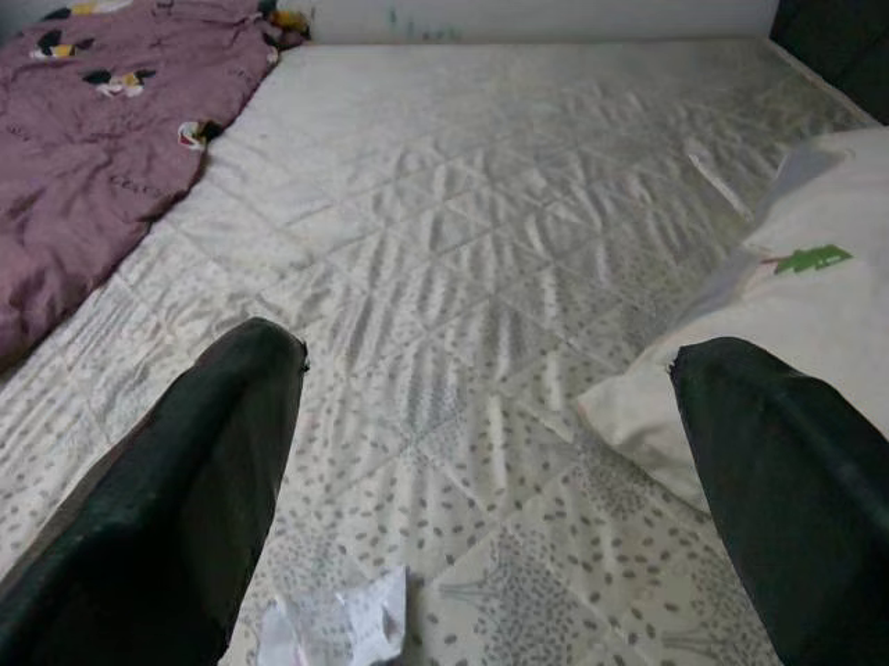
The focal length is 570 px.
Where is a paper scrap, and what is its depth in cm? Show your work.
Position in the image: (336, 627)
Opposite edges: (263, 616), (406, 616)
Apparent span = 406 − 263 = 143 px
Real span ≈ 9.6 cm
Depth = focal length × real span / apparent span = 570 × 9.6 / 143 = 38.3 cm
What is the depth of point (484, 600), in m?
0.387
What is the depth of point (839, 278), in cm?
40.1
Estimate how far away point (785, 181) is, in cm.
61.5
